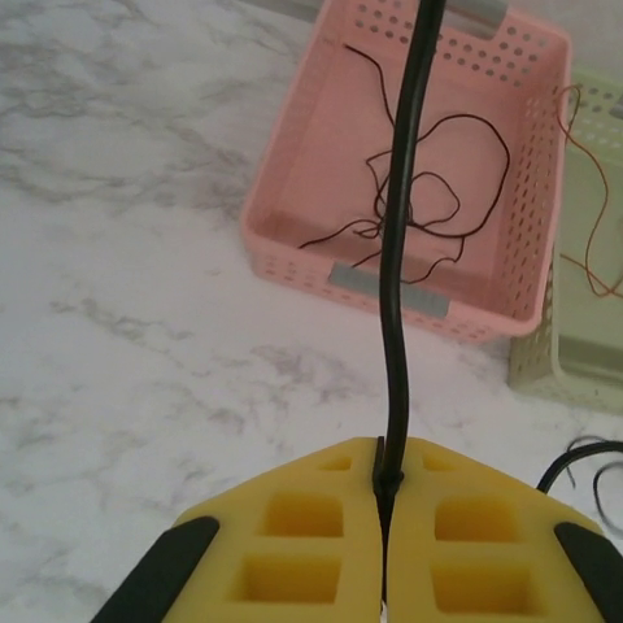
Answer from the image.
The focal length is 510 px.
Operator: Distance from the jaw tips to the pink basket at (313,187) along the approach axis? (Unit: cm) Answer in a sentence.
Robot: Ignoring sideways offset, the pink basket at (313,187) is ahead of the fingertips along the tool axis by 35.1 cm.
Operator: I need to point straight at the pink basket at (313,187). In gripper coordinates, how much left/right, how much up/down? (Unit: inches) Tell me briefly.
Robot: Move 2.6 in to the left and 1.8 in down.
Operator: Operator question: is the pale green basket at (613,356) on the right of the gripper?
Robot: Yes.
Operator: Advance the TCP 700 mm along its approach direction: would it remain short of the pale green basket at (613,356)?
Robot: No.
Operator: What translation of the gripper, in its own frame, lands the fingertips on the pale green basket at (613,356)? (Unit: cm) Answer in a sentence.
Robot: You'd move 19.7 cm to the right, 17.9 cm down and 30.4 cm forward.
